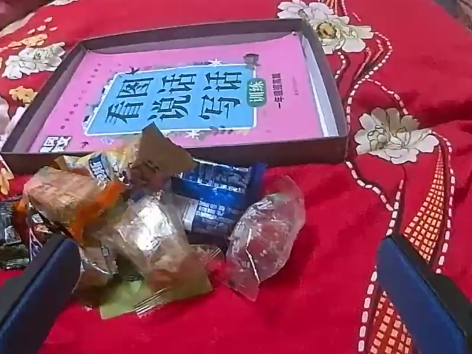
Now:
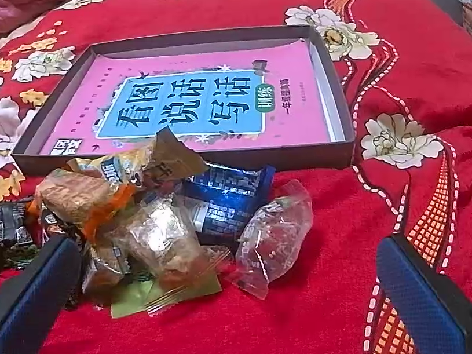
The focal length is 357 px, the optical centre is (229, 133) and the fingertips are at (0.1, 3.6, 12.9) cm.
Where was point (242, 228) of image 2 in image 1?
[232, 226]
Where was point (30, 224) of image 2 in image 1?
[19, 223]
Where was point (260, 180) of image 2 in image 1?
[251, 176]
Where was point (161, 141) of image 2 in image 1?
[147, 137]
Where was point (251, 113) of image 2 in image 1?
[242, 108]
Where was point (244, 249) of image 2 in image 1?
[235, 248]
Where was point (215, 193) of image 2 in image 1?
[205, 190]
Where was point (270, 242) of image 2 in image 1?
[261, 241]
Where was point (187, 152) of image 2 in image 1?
[174, 149]
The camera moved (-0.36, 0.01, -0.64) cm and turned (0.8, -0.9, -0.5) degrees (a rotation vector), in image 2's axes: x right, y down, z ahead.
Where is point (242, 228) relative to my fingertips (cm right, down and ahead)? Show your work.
In image 1: (232, 226)
Lens distortion: small
With the camera's turn undone = (232, 226) rotated by (-0.8, 0.9, 0.5) degrees = (237, 231)
Shift in x = 237 - 242 = -5 px, too small to triangulate
Depth by eye: about 22.9 cm
Right of the camera = (x - centre x) * depth / focal length = (242 - 229) * 22.9 / 357 = 0.8 cm
Down from the camera = (y - centre y) * depth / focal length = (228 - 133) * 22.9 / 357 = 6.1 cm
Offset = (right, down, depth) - fingertips = (0.8, 6.1, 22.9) - (0.1, 3.6, 12.9) = (0.7, 2.5, 10.0) cm
Between the fingers? no
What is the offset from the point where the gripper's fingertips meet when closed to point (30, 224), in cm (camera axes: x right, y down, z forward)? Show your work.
In image 1: (19, 223)
Lens distortion: too large to triangulate
Depth by eye: about 24.6 cm
Right of the camera: about -15.9 cm
Down from the camera: about 7.2 cm
Offset = (right, down, depth) - fingertips = (-15.9, 7.2, 24.6) - (0.1, 3.6, 12.9) = (-16.0, 3.6, 11.7) cm
Between the fingers? no
